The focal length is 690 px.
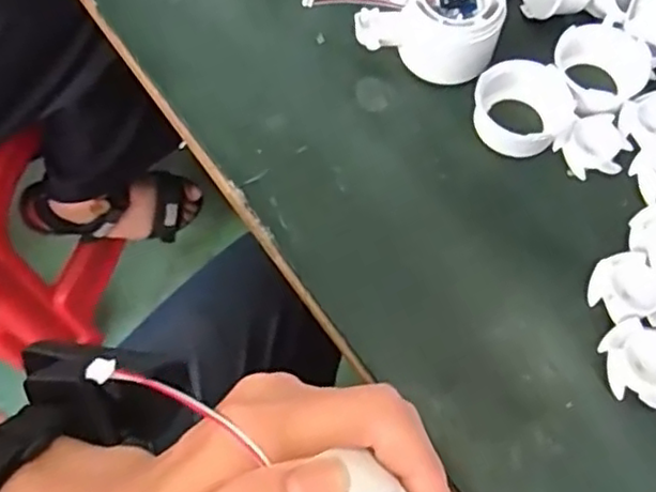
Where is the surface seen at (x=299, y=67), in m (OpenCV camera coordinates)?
(-0.017, -0.109, 0.416)

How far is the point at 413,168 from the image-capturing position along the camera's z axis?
38.9 centimetres

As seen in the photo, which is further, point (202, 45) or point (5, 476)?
point (202, 45)

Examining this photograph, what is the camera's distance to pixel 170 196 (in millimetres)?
1020

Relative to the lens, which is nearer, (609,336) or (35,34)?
(609,336)

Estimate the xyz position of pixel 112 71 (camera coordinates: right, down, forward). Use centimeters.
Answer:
(-21.9, -18.0, 70.4)

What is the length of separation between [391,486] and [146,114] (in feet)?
2.183

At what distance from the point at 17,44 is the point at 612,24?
0.493m

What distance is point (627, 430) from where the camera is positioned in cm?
33.5

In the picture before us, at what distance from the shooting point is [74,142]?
80.0 cm

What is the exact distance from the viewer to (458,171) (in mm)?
389

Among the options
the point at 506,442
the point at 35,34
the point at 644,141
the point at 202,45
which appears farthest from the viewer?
the point at 35,34

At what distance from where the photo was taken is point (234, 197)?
38.9 centimetres

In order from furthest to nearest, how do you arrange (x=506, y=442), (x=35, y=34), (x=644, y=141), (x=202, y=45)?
1. (x=35, y=34)
2. (x=202, y=45)
3. (x=644, y=141)
4. (x=506, y=442)

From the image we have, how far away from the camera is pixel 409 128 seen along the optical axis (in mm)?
402

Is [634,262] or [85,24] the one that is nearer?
[634,262]

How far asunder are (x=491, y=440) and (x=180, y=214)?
0.760 meters

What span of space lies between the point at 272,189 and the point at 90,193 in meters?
0.577

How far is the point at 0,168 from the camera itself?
0.772m

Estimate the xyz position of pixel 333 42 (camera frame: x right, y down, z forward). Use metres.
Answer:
(0.004, -0.127, 0.422)

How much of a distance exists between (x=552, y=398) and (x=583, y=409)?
0.015 meters

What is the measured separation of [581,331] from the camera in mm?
352

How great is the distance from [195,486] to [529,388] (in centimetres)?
19.7
